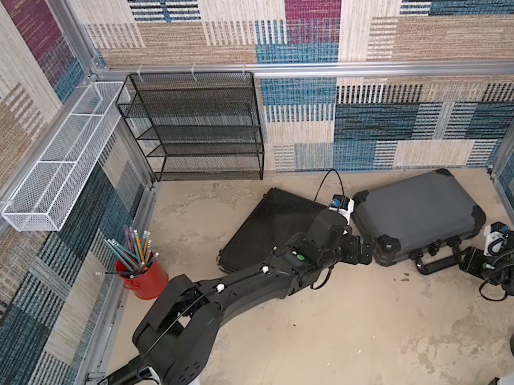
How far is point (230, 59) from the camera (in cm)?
94.9
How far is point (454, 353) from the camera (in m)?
0.855
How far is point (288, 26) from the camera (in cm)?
88.2
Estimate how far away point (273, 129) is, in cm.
113.8
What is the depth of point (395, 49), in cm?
94.0
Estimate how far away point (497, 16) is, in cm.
87.5
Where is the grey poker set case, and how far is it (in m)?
(421, 212), 0.992 m
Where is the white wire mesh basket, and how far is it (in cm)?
(47, 195), 72.1 cm
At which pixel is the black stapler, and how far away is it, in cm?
(129, 375), 79.7 cm
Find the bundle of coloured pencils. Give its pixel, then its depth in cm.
(141, 256), 90.2 cm
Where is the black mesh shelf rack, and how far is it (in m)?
(185, 126), 1.113 m
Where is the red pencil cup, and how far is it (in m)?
(153, 277), 0.991 m
